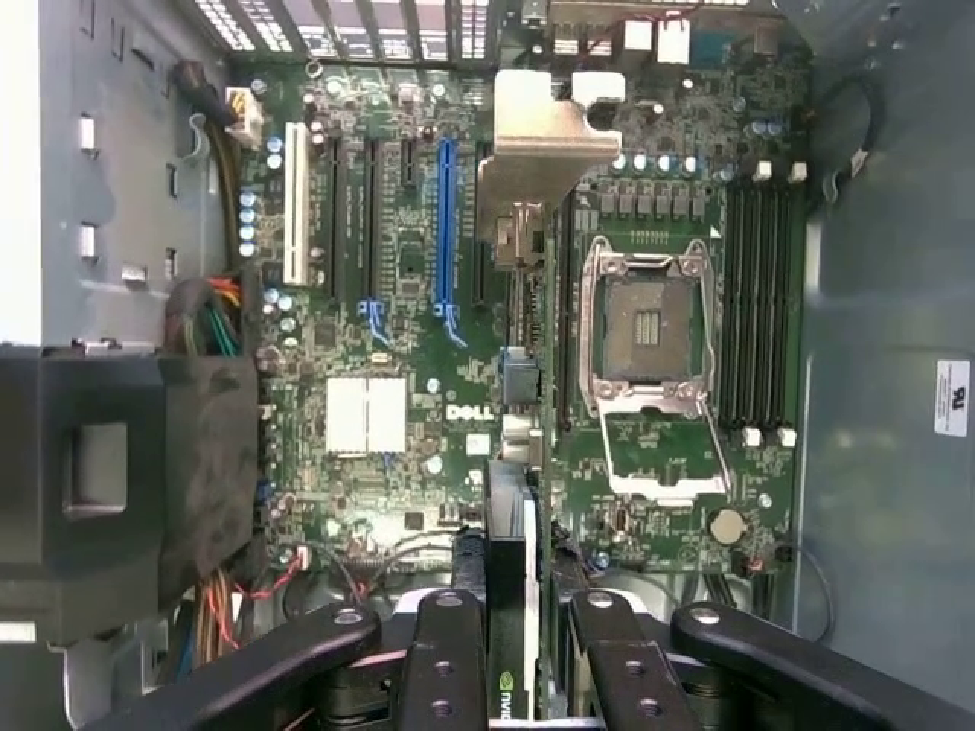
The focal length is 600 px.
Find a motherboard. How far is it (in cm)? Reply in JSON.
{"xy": [383, 413], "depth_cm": 33.4}
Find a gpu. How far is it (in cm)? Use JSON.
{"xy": [511, 526], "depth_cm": 13.8}
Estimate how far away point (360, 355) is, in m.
0.34
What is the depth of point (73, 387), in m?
0.20
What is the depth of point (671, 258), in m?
0.34
